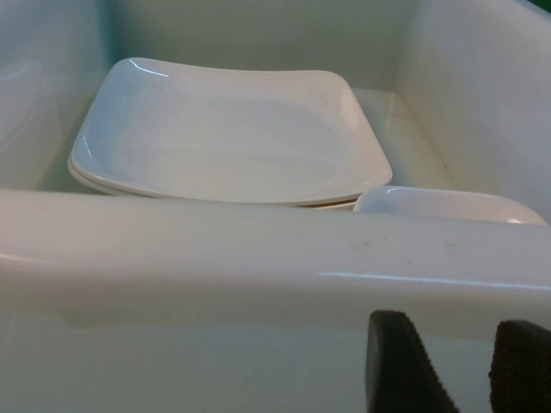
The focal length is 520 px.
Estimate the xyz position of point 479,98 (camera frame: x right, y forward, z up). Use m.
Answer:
(0.159, 0.411, 0.084)

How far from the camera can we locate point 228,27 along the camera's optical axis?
1.747 ft

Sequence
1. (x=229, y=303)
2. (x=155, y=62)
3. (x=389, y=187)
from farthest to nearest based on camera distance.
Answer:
(x=155, y=62), (x=389, y=187), (x=229, y=303)

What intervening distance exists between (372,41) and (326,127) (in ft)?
0.52

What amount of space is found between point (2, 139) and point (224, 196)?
15.0 cm

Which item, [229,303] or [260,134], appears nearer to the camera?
[229,303]

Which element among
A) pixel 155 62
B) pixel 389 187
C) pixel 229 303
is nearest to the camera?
pixel 229 303

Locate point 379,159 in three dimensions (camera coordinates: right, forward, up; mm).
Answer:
(78, 389, 35)

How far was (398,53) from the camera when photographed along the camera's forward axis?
562 millimetres

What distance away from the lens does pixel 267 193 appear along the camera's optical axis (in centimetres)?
37.3

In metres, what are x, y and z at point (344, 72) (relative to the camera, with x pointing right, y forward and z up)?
(0.076, 0.573, 0.147)

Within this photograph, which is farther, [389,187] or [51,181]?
[51,181]

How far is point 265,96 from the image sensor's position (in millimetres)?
479

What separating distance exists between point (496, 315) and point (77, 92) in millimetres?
409

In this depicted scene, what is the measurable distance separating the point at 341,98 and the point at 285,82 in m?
0.06

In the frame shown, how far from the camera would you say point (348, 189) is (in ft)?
1.21

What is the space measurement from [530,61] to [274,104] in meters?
0.21

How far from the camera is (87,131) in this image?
14.98 inches

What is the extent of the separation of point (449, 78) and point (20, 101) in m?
0.35

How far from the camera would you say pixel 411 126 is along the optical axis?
0.52 m

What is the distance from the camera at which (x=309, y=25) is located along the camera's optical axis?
53.9cm

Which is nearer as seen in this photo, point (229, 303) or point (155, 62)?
point (229, 303)

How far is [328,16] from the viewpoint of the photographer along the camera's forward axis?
53.5 cm
